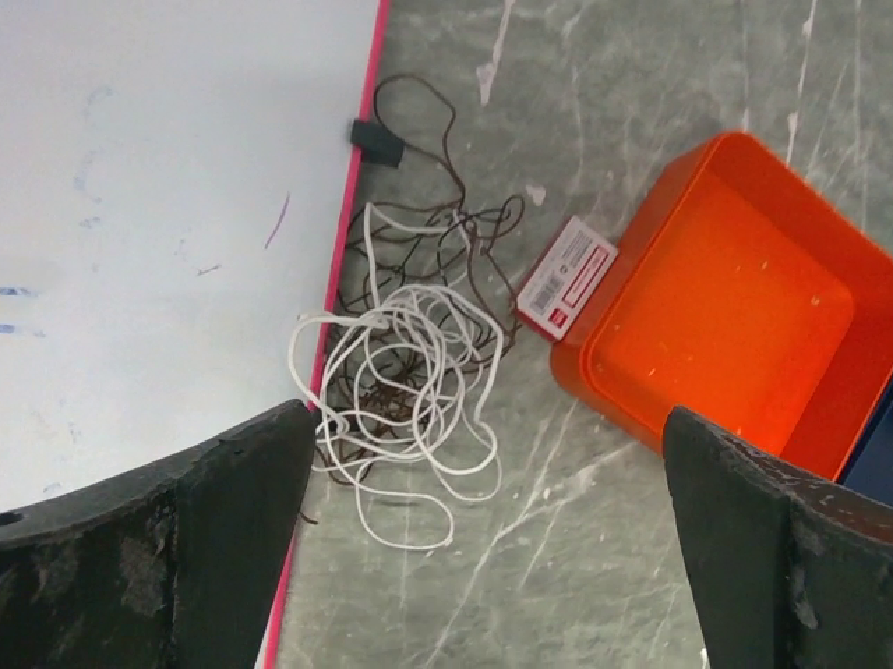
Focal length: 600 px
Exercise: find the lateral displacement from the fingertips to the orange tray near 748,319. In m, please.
0.170 m right, roughly.

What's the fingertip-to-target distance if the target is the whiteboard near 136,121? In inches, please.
roughly 7.7 in

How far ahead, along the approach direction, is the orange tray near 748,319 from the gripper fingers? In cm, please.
Still 19.6 cm.

